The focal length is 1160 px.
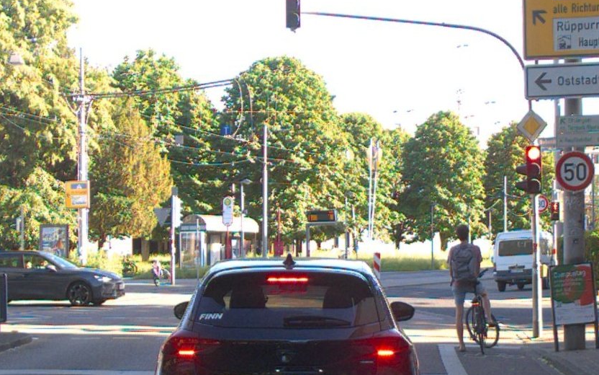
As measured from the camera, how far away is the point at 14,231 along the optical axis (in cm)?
5911

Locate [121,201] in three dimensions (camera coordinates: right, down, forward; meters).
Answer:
(-9.54, 0.75, 62.52)

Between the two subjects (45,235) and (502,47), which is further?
(45,235)

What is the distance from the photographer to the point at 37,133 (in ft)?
193

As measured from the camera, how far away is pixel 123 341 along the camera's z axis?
740 inches

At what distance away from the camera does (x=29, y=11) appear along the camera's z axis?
62.1 meters

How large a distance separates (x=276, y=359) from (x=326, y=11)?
14.8 metres

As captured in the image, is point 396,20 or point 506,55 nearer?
point 506,55

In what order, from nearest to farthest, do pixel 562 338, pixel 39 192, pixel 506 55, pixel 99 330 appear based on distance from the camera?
pixel 506 55 < pixel 562 338 < pixel 99 330 < pixel 39 192

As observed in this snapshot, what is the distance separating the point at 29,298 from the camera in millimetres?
30671

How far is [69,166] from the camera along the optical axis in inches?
2588

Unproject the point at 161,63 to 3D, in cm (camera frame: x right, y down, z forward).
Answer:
(-909, -775, 7748)

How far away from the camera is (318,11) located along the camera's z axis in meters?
21.1

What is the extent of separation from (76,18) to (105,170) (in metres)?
8.51

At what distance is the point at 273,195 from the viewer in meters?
75.9

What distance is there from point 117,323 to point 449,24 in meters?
8.66

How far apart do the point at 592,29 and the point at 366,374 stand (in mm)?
11749

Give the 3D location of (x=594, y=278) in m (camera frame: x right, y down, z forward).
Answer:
(9.38, 2.72, 36.61)

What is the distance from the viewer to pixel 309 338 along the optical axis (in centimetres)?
688

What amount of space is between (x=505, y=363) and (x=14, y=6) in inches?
1884

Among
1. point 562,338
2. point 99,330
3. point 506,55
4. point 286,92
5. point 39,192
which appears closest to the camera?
point 506,55

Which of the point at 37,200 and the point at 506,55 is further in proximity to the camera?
the point at 37,200

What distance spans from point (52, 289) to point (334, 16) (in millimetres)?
13043
